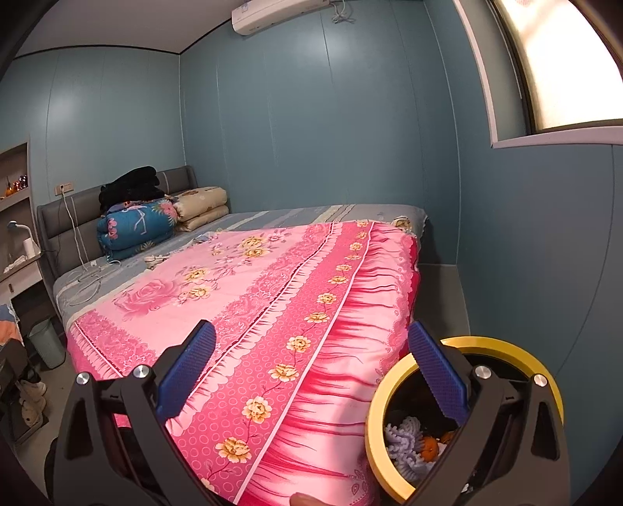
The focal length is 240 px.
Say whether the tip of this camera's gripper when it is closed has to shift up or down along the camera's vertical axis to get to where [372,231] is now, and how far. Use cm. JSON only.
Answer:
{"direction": "up", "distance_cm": 12.3}

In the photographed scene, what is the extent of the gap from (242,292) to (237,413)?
442mm

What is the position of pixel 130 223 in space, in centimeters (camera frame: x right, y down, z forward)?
(-125.8, -20.6, 128.7)

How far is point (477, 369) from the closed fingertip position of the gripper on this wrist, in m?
0.087

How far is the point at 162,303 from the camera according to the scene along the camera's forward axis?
27.23 inches

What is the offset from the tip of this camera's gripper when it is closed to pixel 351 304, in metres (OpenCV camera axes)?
(0.091, 0.088, 0.442)

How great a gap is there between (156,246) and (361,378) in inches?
68.24

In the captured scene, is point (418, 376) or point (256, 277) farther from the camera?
point (256, 277)

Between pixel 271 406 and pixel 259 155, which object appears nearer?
pixel 271 406

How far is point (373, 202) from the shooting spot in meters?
1.762

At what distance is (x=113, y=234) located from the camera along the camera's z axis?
117.8 centimetres

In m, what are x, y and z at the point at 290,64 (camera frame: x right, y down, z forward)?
(-0.196, -1.598, 1.559)

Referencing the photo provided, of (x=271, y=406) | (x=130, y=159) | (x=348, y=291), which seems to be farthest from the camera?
(x=130, y=159)

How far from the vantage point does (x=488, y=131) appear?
0.681 metres

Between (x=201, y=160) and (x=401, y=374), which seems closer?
(x=401, y=374)

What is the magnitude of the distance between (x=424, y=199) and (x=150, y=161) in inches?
104.00

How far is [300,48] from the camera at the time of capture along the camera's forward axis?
146.4 cm

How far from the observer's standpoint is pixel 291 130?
1800 mm

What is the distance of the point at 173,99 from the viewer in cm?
206.1

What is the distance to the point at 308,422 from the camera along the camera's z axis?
285 mm

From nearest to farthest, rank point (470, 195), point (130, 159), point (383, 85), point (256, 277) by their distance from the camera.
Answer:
point (256, 277), point (470, 195), point (383, 85), point (130, 159)

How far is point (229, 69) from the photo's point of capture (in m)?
1.767

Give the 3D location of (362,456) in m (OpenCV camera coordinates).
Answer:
(0.065, 0.272, 0.228)

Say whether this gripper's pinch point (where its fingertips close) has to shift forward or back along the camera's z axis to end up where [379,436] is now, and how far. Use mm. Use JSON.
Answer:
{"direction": "forward", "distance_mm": 68}

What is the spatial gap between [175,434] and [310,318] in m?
0.389

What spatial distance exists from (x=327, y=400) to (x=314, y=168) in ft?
5.852

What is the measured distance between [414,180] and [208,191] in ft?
5.905
